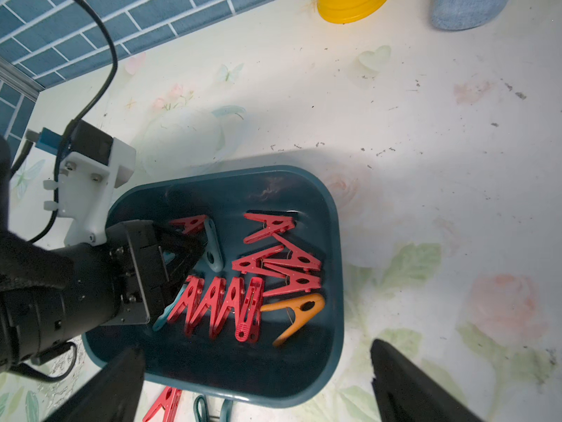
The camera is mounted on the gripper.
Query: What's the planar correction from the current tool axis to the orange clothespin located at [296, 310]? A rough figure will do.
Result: 4 cm right, 8 cm down
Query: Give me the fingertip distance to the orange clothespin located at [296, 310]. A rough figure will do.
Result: 13 cm
